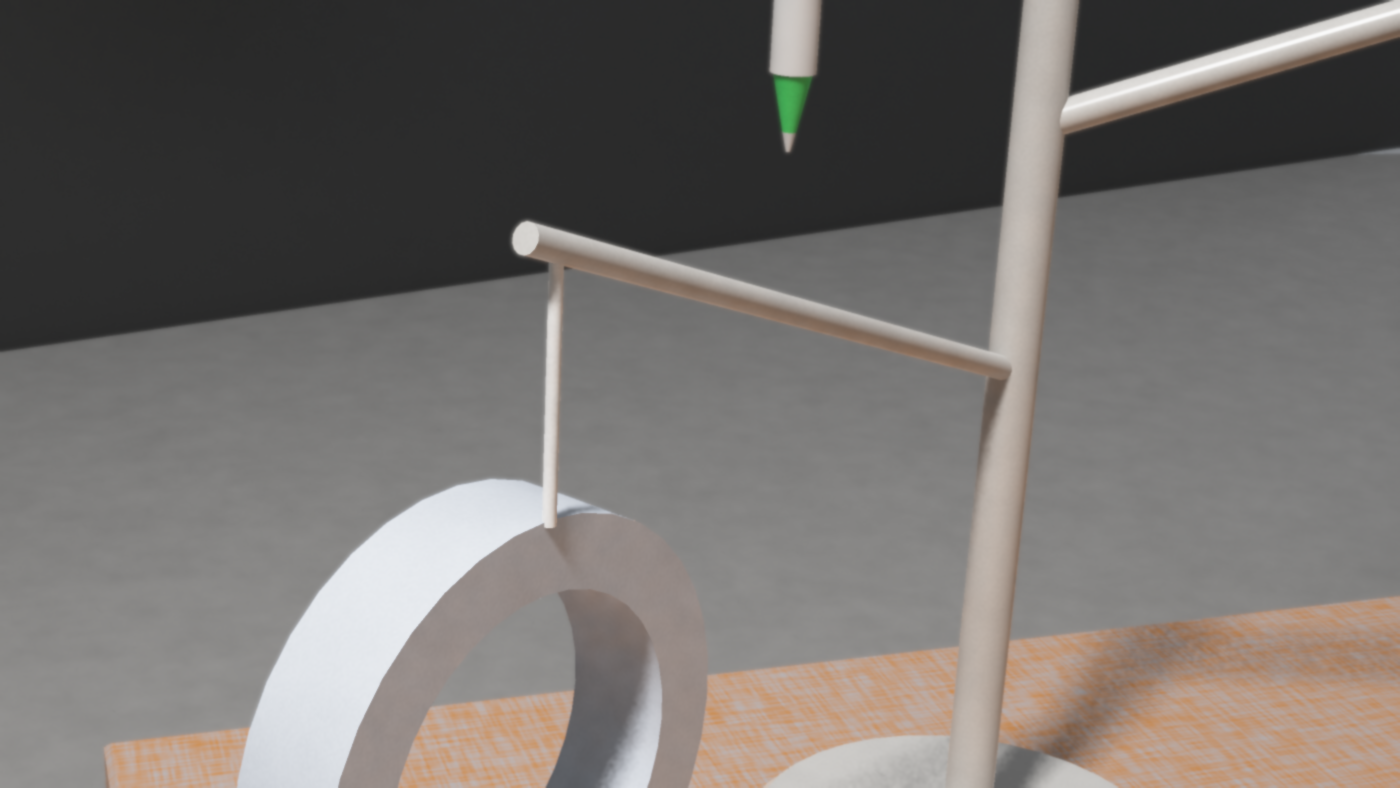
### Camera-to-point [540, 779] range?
About 590 mm.

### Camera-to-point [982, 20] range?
About 4464 mm.

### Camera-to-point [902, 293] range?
About 3942 mm.

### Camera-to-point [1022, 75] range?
About 475 mm.

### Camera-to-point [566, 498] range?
About 397 mm.

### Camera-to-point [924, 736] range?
About 597 mm.

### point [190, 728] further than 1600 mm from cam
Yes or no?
yes

